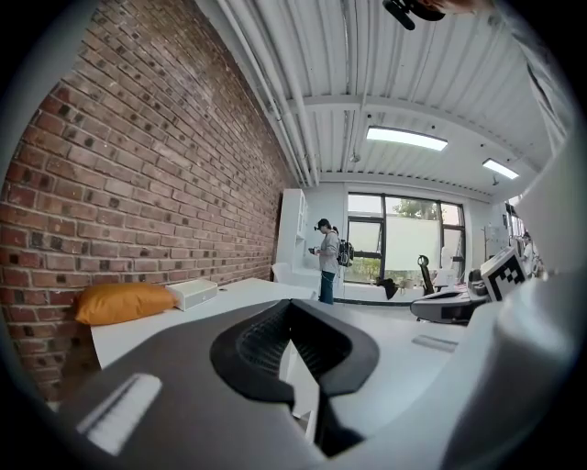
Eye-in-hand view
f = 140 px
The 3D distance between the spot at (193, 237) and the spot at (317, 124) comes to 2.18 metres.
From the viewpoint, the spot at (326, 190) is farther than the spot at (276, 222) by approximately 1.19 metres.
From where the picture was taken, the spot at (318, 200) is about 3.12 metres away.
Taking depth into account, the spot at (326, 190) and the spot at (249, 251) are 2.52 metres apart.
